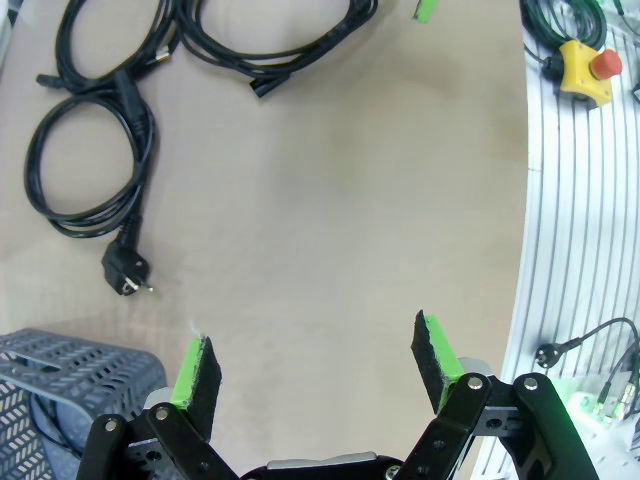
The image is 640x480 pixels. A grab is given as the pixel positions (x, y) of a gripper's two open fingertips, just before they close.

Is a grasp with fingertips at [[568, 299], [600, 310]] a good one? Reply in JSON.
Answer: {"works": false, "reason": "finger_hits_object"}

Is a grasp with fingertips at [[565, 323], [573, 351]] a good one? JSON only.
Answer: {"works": true}

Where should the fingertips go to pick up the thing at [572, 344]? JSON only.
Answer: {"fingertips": [[561, 328], [565, 353]]}

